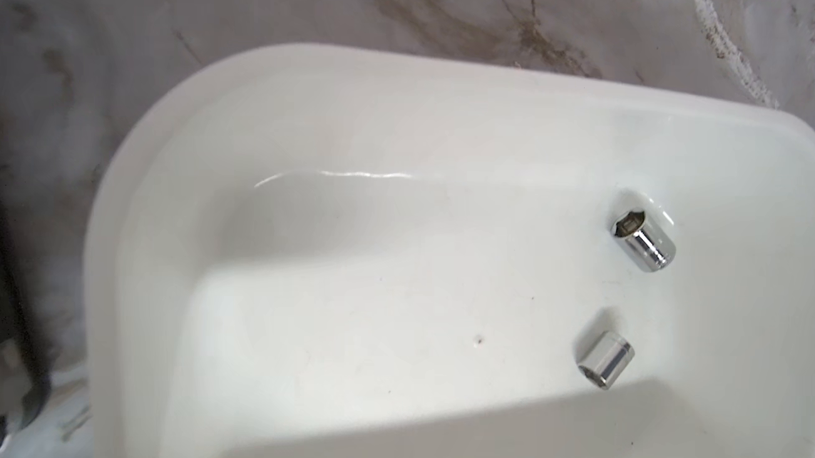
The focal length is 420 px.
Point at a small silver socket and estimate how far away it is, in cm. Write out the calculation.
Location: (608, 358)
Edge pixels: (589, 380), (623, 339)
Span in pixels = sqrt((623 - 589)**2 + (380 - 339)**2) = 53 px
Real span ~ 2.3 cm
Depth = focal length * real span / span in pixels = 420 * 2.3 / 53 = 18.2 cm
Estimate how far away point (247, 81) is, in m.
0.086
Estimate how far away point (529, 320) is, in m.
0.191
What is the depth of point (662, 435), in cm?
21.6
